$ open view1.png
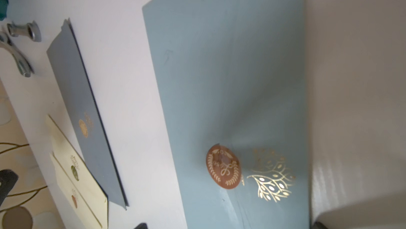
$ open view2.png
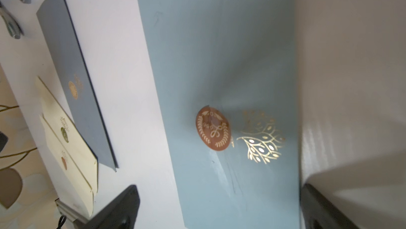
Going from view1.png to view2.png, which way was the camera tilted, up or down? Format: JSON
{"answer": "down"}
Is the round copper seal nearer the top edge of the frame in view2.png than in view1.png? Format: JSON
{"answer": "yes"}
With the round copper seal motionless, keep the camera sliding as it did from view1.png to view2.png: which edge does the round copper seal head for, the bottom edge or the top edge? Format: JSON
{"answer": "the top edge"}
